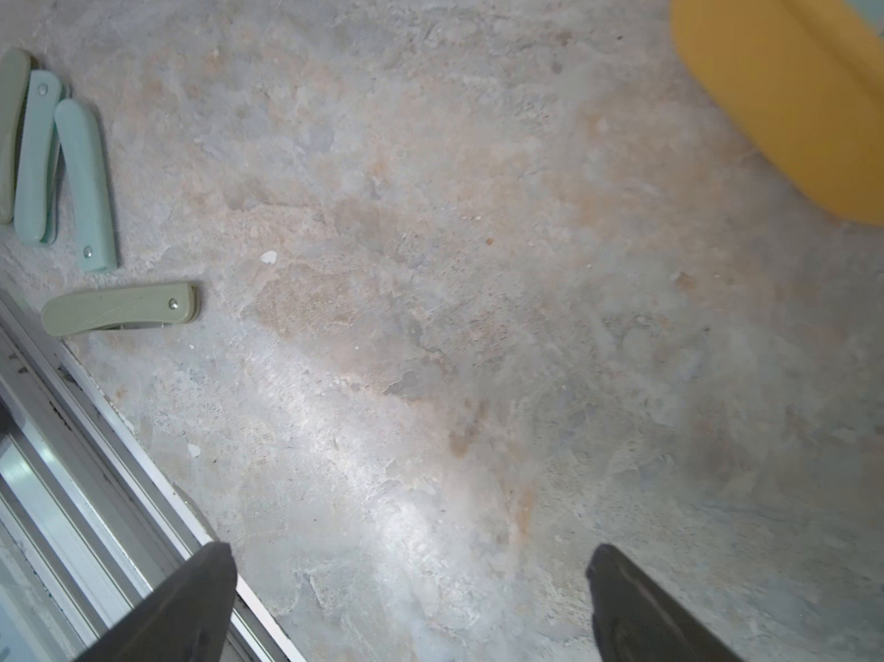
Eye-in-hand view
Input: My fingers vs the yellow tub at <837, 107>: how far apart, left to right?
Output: Around 13.7 cm to the right.
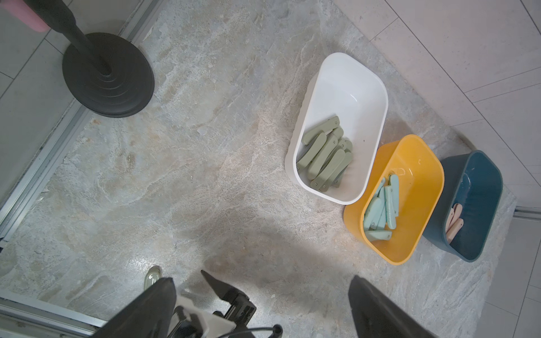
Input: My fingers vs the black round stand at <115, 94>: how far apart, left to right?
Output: Around 21.7 cm to the left.
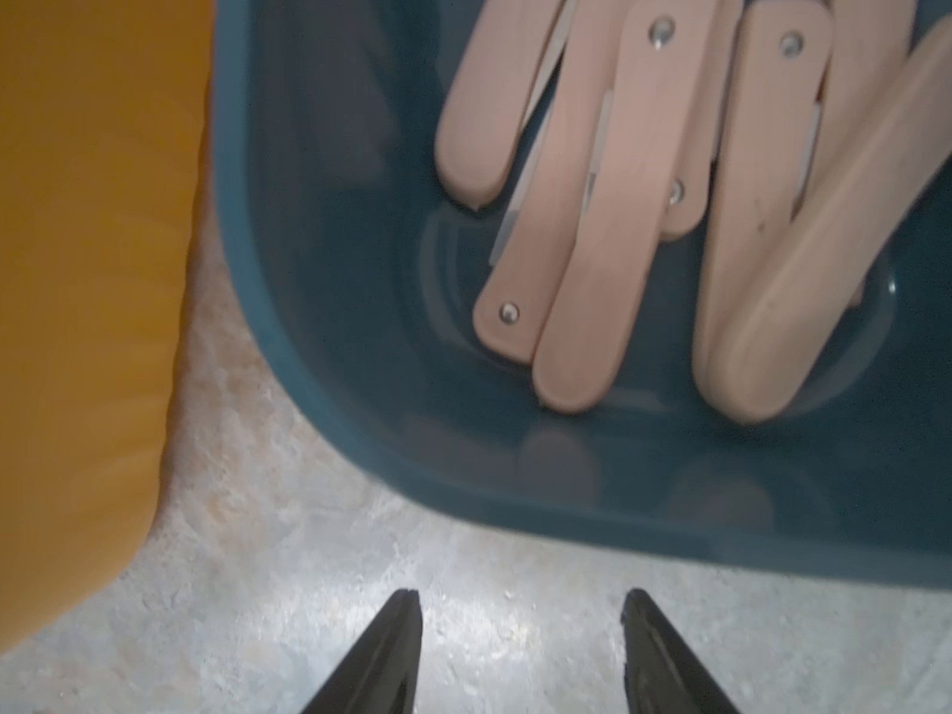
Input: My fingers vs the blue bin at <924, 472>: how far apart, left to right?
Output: Around 8.0 cm to the right.
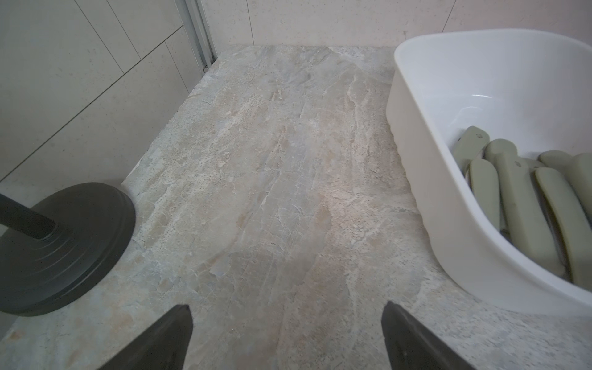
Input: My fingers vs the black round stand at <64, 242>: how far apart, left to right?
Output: Around 18.3 cm to the left.
